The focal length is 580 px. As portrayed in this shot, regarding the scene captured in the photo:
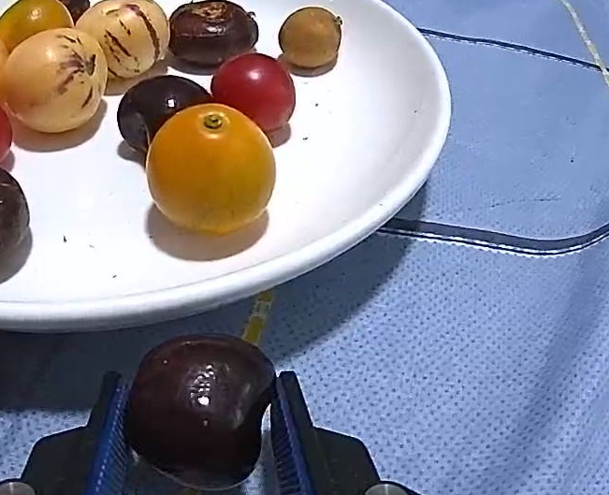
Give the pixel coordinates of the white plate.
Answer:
[385,166]

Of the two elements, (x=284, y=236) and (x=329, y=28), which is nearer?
(x=284, y=236)

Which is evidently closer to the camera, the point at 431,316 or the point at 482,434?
the point at 482,434

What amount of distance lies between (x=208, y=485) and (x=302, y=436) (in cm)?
3.0

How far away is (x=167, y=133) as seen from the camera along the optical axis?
154 mm

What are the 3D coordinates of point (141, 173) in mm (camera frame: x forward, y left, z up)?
(192, 56, 26)

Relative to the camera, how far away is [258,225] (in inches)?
6.92

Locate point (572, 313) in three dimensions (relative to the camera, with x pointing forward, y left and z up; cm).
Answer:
(16.7, -8.5, -2.0)

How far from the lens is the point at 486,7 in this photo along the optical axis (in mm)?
347

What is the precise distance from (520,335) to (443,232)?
0.047 meters

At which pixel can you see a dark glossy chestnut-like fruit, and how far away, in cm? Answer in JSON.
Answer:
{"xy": [200, 421], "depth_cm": 10.5}

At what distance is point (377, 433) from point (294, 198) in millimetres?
81

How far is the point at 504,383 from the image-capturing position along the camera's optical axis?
0.153 meters

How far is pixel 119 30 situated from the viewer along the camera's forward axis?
21.0 centimetres

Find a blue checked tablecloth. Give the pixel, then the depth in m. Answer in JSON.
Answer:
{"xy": [574, 261], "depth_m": 0.185}

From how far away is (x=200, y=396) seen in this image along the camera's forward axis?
4.20 inches

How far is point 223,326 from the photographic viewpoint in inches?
6.30

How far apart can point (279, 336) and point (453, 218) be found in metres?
0.080

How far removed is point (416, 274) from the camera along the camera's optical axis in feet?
0.595

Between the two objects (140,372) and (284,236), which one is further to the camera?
(284,236)
